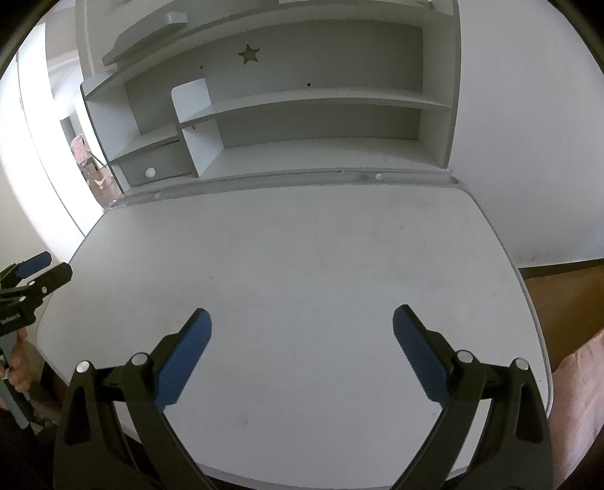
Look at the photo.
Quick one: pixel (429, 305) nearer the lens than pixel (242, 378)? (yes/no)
No.

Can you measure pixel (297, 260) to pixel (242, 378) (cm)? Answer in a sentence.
It comes to 13.1 centimetres.

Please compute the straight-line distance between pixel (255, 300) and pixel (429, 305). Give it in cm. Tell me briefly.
~16.6 centimetres

